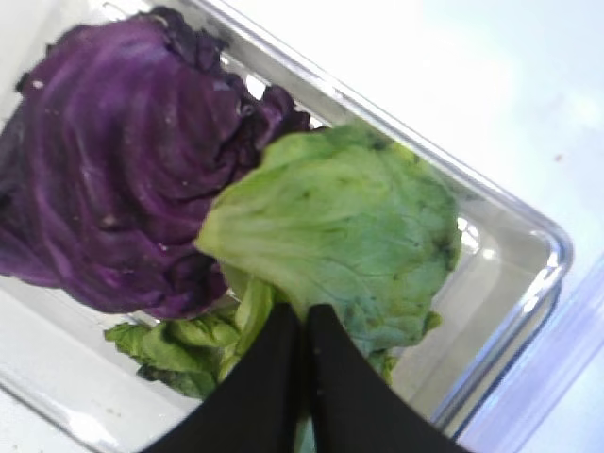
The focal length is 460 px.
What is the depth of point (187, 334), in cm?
16.9
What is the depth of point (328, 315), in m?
0.11
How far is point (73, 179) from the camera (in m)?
0.15
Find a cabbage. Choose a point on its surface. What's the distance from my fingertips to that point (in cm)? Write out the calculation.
Where the fingertips would meet: at (303, 339), depth ≈ 11.9 cm
Cabbage: at (130, 129), depth ≈ 14.4 cm
Forward = object depth − fingertip depth = 14.4 − 11.9 = 2.5 cm
Right of the fingertips ≈ -5.4 cm
Down from the fingertips ≈ -5.9 cm
Distance = √(forward² + right² + down²) = √(2.5² + (-5.4)² + (-5.9)²) = 8.4 cm
